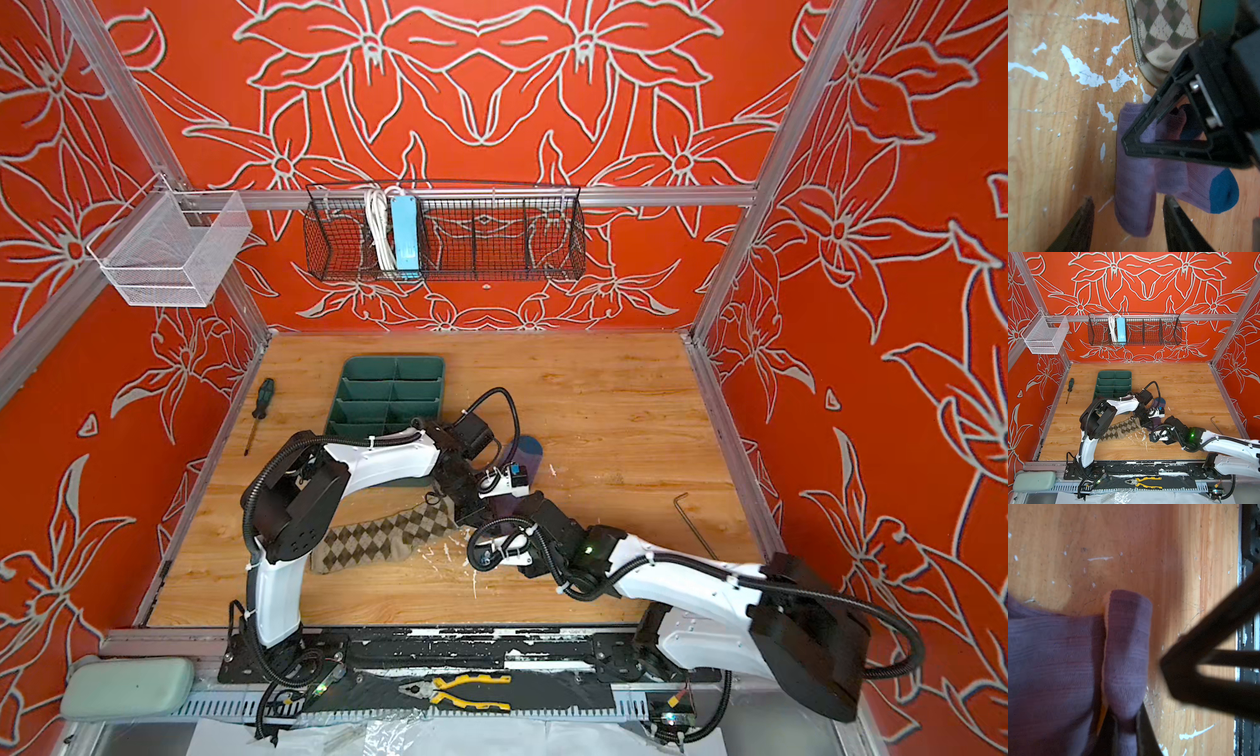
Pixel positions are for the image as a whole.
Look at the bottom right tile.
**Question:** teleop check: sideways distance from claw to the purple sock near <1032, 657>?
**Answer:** 5.1 centimeters to the left

